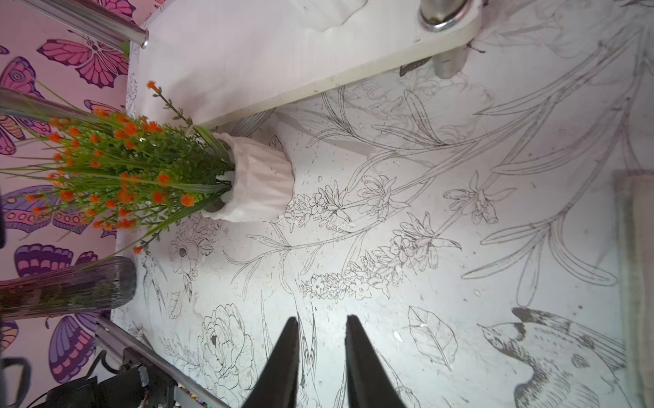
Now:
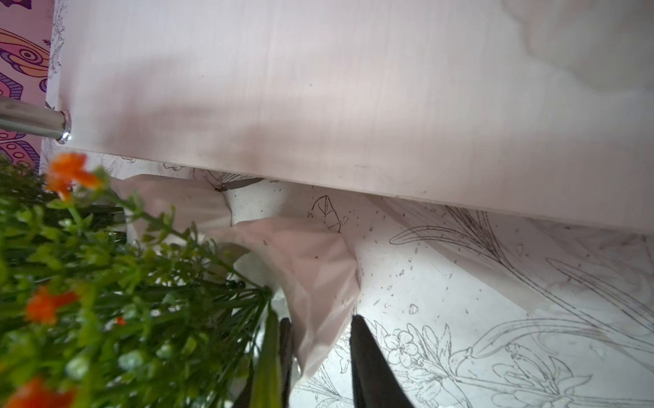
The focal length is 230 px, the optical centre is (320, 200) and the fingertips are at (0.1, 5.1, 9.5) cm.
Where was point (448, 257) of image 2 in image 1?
[332, 143]
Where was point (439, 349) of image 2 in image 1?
[333, 195]
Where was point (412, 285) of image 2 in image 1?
[318, 166]
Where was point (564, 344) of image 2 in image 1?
[384, 166]
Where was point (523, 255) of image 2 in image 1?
[362, 128]
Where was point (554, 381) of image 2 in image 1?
[382, 187]
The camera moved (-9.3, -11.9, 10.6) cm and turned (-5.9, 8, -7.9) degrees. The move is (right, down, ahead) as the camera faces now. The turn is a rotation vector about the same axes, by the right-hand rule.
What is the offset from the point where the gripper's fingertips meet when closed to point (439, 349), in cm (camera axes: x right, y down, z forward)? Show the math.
Same point in image 1: (333, 195)
Lens distortion: small
Without the rotation = (333, 195) rotated by (5.9, -8, 7.9) degrees = (303, 171)
Shift in y = 171 - 349 = -178 px
Pixels from centre = 171 - 200 = -29 px
Depth = (focal length * move down - pixels from centre * move ahead) / shift = (230 * (-11.9) - (-29) * 10.6) / (-178) = (-2737 - (-307.4)) / (-178) = -2429.6 / (-178) = 13.6 cm
Right of the camera: about 7.0 cm
Down from the camera: about 8.2 cm
From the fingertips = (right, down, depth) - fingertips = (7.0, 8.2, 13.6) - (0.1, 5.1, 9.5) = (6.9, 3.1, 4.1) cm
Between the fingers? no
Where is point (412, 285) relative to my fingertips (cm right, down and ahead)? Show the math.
Same point in image 1: (318, 166)
Lens distortion: small
Without the rotation = (318, 166) rotated by (5.9, -8, 7.9) degrees = (292, 139)
Shift in y = 139 - 285 = -146 px
Pixels from centre = 139 - 200 = -61 px
Depth = (focal length * move down - pixels from centre * move ahead) / shift = (230 * (-11.9) - (-61) * 10.6) / (-146) = (-2737 - (-646.6)) / (-146) = -2090.4 / (-146) = 14.3 cm
Right of the camera: about 5.7 cm
Down from the camera: about 5.0 cm
From the fingertips = (right, down, depth) - fingertips = (5.7, 5.0, 14.3) - (0.1, 5.1, 9.5) = (5.6, -0.1, 4.8) cm
Between the fingers? no
